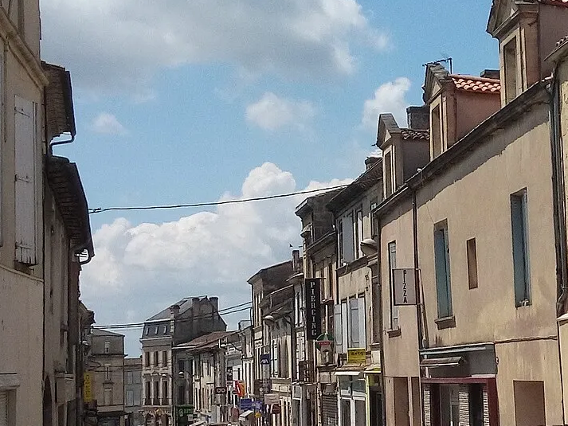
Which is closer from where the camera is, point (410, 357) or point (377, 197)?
point (410, 357)

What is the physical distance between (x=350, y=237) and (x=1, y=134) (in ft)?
96.0

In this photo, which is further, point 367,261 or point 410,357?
point 367,261

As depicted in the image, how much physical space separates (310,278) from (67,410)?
2326 cm

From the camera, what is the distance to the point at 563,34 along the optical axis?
24.2 m

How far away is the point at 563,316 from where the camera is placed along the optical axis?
2098 centimetres

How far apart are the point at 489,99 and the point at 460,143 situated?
3.49 meters

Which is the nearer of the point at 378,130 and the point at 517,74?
the point at 517,74

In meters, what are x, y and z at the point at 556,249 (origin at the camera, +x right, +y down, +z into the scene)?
(4.57, 0.62, 21.29)

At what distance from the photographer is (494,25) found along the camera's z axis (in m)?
25.8

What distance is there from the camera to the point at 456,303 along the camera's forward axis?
96.1ft

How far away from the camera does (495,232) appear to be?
25419 millimetres

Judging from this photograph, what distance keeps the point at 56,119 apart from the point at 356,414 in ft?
61.1

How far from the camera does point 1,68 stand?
51.1 ft

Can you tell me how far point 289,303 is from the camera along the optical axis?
195ft

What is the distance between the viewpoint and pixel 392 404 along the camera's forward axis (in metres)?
36.0

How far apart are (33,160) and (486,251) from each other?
38.6 feet

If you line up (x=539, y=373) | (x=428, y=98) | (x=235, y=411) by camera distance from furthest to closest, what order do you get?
1. (x=235, y=411)
2. (x=428, y=98)
3. (x=539, y=373)

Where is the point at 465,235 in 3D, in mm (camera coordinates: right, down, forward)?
(3947, 486, 27845)

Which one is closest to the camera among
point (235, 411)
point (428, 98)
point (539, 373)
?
point (539, 373)

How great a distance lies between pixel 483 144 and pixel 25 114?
38.4 ft

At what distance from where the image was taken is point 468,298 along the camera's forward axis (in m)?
28.2

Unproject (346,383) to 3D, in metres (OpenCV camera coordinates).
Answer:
(2.14, 5.86, 44.36)
